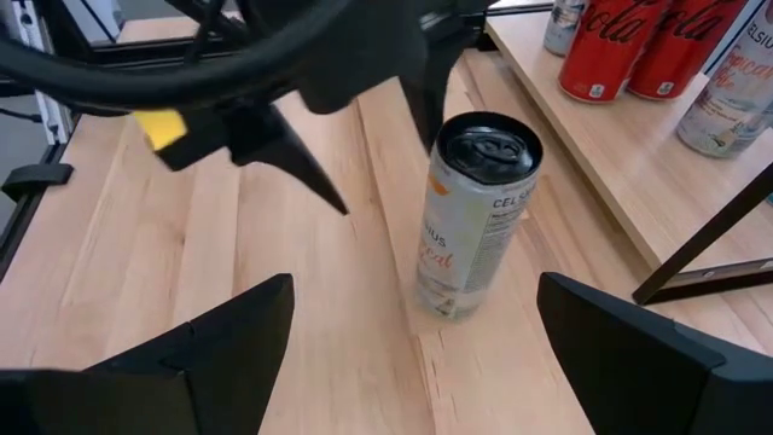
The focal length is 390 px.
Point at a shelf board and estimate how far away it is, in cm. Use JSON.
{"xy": [664, 186], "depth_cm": 33.1}
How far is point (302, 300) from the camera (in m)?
0.320
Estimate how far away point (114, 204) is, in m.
0.385
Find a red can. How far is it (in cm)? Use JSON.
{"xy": [619, 22], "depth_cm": 33.5}
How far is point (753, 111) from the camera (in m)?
0.310
